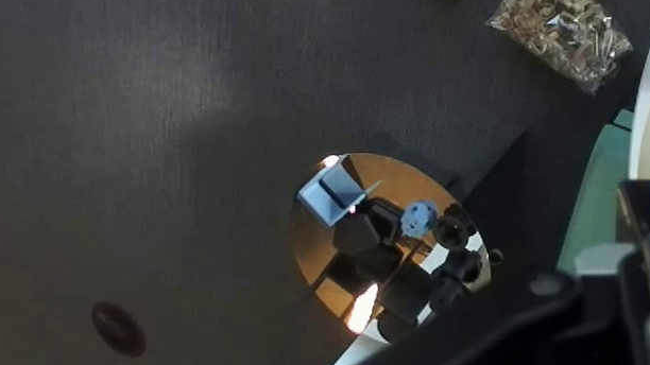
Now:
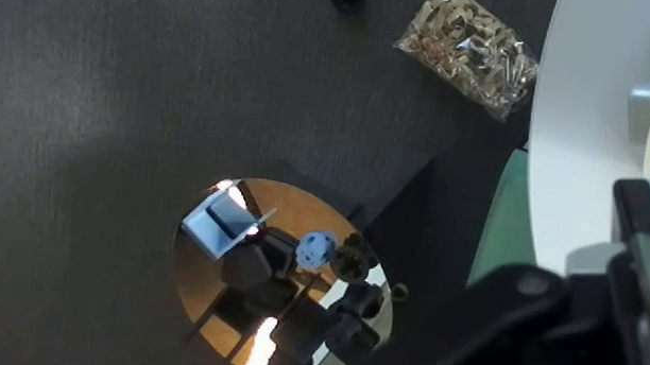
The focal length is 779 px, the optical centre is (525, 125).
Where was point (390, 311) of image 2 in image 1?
[488, 275]
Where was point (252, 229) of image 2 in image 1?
[360, 200]
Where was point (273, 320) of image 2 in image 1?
[381, 284]
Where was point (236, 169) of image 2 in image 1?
[342, 142]
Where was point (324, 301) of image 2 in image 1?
[427, 266]
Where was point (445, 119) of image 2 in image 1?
[536, 93]
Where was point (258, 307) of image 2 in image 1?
[367, 271]
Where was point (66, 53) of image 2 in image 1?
[186, 36]
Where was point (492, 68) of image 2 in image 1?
[581, 43]
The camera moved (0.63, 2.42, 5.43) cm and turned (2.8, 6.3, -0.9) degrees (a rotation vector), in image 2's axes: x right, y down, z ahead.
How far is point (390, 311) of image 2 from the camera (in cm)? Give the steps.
Same point in image 1: (488, 275)
Lens distortion: small
With the camera's turn undone = (488, 275) rotated by (-2.8, -6.3, 0.9) degrees = (398, 316)
Shift in x = 398 - 390 = 8 px, too small to triangulate
Depth by eye ≈ 145.6 cm
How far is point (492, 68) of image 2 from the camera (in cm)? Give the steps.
Same point in image 1: (581, 43)
Lens distortion: small
With the camera's turn undone = (581, 43) rotated by (-2.8, -6.3, 0.9) degrees = (496, 82)
Shift in y = 82 - 68 = 14 px
Pixels from centre = 82 - 125 = -43 px
Depth = (focal length · move down - pixels from centre · move ahead) / shift = (779 · 2.42 - (-43) · 5.43) / 14 = (1885.18 - (-233.49)) / 14 = 2118.67 / 14 = 151.3 cm
